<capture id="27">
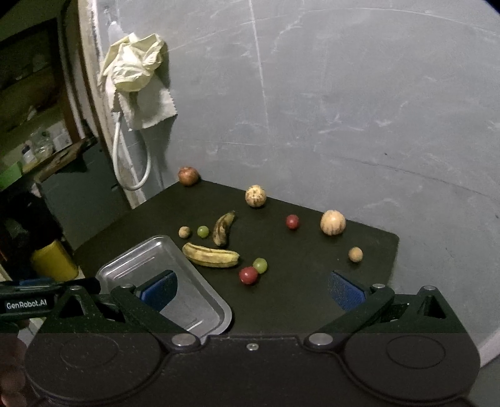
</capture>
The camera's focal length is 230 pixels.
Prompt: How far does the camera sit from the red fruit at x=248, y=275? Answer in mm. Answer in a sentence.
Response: It's 389 mm away.

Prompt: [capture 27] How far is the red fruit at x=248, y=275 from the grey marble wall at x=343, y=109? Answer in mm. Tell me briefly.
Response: Roughly 351 mm in a straight line.

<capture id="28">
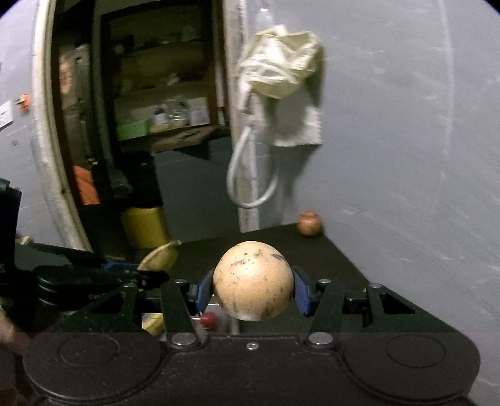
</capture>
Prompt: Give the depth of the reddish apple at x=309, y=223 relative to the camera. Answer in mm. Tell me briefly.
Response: Roughly 580 mm.

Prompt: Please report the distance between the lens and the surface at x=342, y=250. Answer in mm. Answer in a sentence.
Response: The depth is 543 mm.

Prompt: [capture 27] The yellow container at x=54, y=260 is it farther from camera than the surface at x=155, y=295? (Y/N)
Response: Y.

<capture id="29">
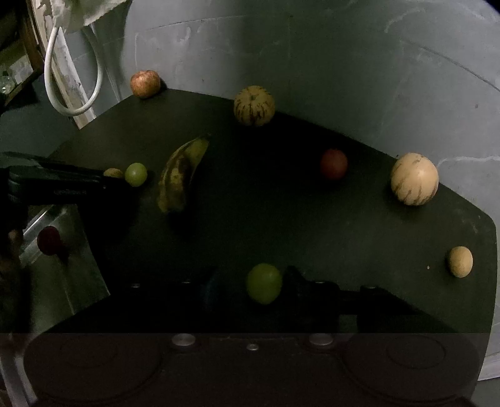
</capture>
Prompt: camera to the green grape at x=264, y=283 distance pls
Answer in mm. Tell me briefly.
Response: Approximately 152 mm.

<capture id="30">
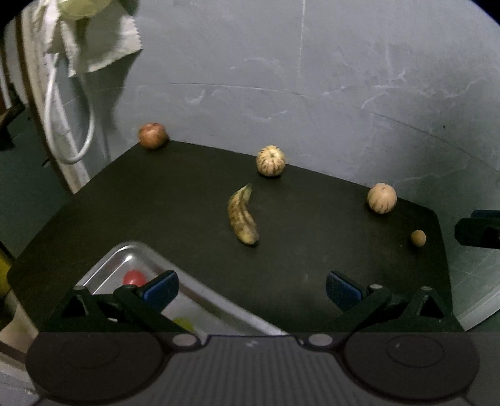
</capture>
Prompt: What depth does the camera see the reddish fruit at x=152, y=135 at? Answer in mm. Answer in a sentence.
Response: It's roughly 451 mm from the lens.

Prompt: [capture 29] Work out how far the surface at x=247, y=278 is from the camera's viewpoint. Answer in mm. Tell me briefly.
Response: Looks like 159 mm.

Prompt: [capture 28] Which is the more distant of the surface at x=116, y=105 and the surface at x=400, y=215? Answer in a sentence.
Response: The surface at x=116, y=105 is farther.

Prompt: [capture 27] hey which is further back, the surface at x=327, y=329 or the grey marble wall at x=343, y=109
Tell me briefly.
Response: Probably the grey marble wall at x=343, y=109.

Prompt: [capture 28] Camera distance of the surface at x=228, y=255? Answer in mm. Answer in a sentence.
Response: It's about 132 mm away.

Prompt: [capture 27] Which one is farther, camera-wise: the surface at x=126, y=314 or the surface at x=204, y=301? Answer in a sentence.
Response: The surface at x=204, y=301, it's more distant.

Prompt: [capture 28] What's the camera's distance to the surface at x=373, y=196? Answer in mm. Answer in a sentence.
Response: The surface at x=373, y=196 sits about 407 mm away.

